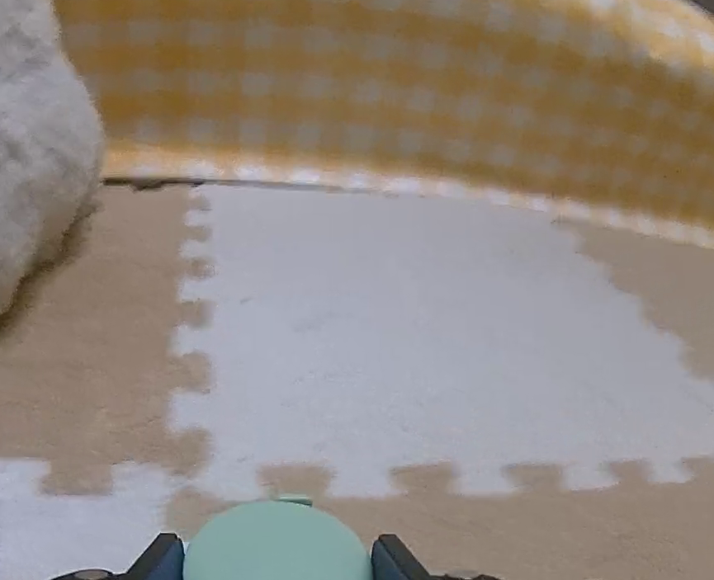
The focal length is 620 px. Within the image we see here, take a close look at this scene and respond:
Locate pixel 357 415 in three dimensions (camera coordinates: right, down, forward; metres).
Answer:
(0.000, 0.048, 0.235)

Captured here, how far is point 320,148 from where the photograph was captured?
1.499ft

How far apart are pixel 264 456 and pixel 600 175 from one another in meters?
0.414

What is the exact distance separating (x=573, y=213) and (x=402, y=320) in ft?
0.919

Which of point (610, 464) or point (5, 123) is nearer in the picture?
point (5, 123)

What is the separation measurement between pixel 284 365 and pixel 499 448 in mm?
95

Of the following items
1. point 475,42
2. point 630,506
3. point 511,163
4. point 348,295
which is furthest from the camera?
point 511,163

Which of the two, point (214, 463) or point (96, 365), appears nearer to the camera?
point (214, 463)

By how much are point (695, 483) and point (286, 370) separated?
7.42 inches

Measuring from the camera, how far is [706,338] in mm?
367

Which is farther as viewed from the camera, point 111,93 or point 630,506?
point 111,93

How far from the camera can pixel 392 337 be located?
11.44 inches

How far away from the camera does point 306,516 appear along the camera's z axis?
0.146 metres

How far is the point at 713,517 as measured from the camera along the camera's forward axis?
0.216 metres

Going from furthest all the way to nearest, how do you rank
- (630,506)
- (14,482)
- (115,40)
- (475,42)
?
(475,42) > (115,40) > (630,506) > (14,482)

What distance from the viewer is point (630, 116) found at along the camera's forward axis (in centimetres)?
45.8

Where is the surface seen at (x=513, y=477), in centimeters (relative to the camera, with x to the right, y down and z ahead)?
(6.0, 6.8, 21.9)

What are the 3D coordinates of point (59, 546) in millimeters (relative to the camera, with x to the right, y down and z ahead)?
(-87, 74, 154)

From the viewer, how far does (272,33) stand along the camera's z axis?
1.275 feet

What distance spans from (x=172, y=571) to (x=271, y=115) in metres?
0.366

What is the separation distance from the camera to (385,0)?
0.381 metres

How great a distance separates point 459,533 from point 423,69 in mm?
330

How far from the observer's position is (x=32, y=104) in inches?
9.45
